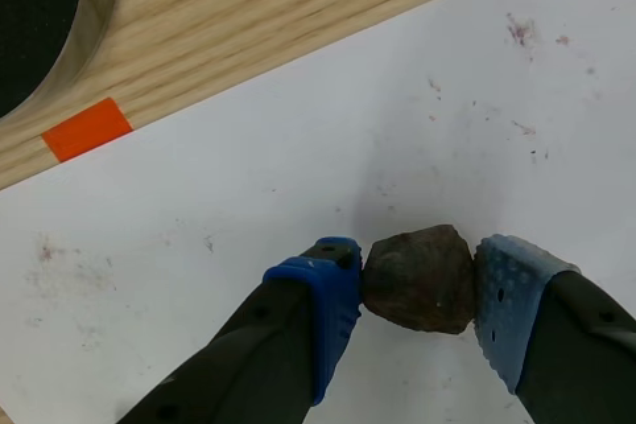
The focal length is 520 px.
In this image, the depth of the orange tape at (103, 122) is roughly 11.3 cm.
